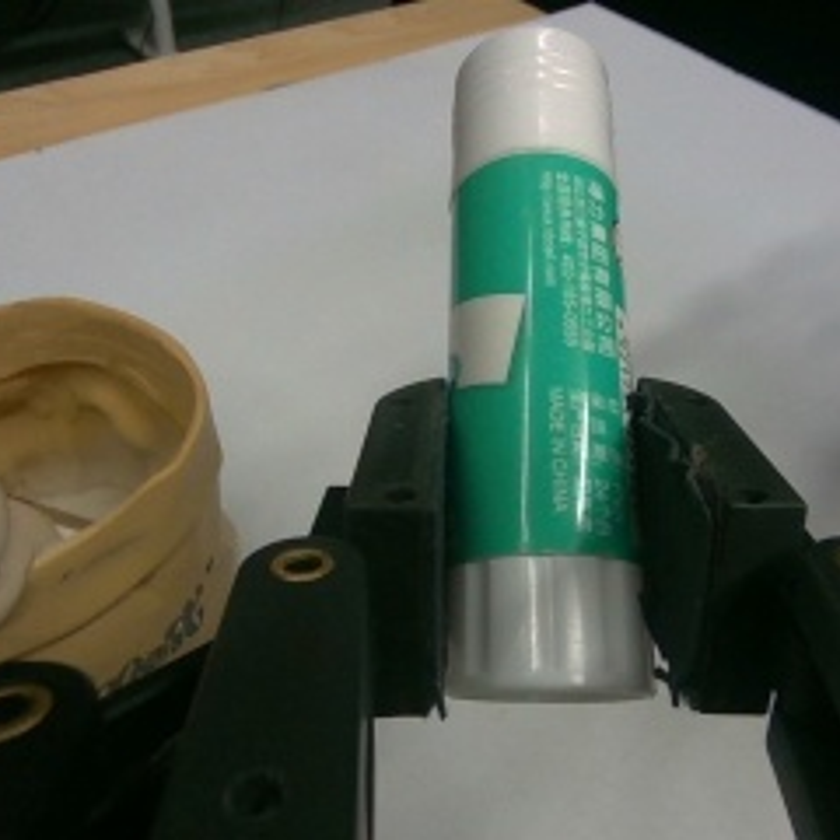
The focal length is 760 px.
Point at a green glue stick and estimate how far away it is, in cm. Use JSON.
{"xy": [547, 638], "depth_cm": 7.6}
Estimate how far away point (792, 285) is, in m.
0.345
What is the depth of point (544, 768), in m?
0.188
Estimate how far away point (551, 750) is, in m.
0.191
